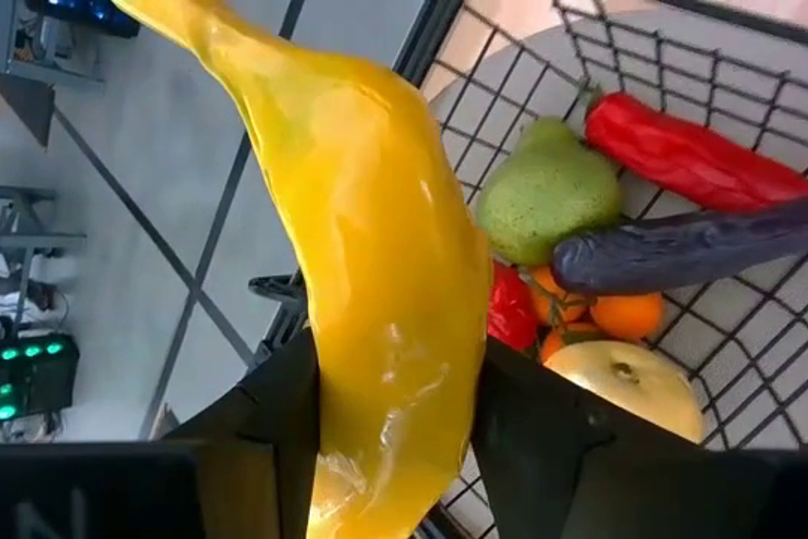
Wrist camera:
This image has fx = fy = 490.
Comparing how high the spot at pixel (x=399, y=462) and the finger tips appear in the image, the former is lower.
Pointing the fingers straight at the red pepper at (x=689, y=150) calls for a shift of 171 mm right and 30 mm up.
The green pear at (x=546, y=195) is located 183 mm from the end effector's fingertips.
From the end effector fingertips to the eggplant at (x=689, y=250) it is 181 mm.
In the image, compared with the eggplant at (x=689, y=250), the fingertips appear lower.
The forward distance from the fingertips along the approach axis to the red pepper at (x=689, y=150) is 167 mm.
